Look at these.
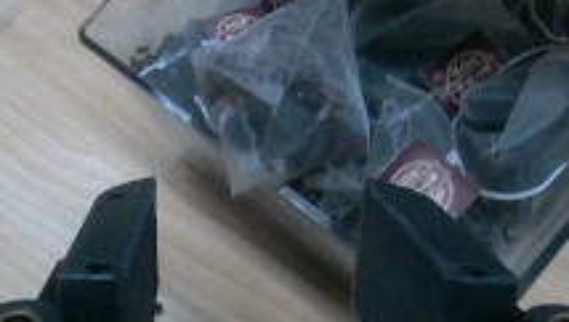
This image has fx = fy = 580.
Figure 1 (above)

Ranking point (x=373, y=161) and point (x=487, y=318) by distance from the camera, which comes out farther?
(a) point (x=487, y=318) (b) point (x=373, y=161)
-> b
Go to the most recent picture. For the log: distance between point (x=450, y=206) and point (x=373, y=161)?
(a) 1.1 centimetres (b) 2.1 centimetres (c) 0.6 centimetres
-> b
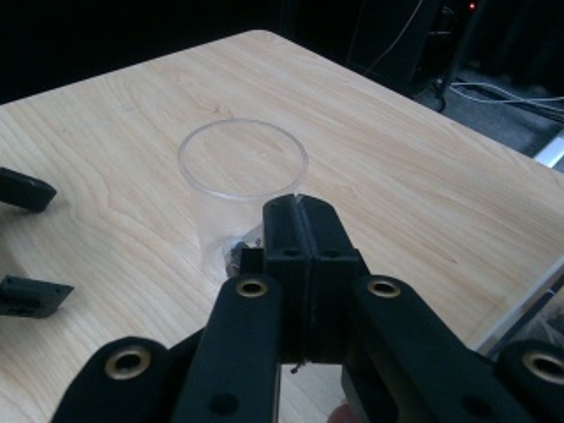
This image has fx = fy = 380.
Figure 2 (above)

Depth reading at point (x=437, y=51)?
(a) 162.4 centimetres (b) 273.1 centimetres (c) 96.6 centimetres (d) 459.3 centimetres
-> a
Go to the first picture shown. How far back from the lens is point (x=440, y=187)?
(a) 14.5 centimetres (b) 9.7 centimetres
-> a
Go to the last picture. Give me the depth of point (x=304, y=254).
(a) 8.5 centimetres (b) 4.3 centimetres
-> a
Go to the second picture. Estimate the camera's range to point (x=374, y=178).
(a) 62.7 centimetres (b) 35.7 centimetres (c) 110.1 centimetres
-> b
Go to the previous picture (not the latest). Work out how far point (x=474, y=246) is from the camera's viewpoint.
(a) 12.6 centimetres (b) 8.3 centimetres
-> b
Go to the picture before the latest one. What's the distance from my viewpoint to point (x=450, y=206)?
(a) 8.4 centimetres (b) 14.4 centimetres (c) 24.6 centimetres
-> b
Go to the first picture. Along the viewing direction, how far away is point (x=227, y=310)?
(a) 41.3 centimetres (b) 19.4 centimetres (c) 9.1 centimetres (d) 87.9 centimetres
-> b
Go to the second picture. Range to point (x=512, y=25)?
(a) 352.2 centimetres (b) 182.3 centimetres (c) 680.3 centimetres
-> b
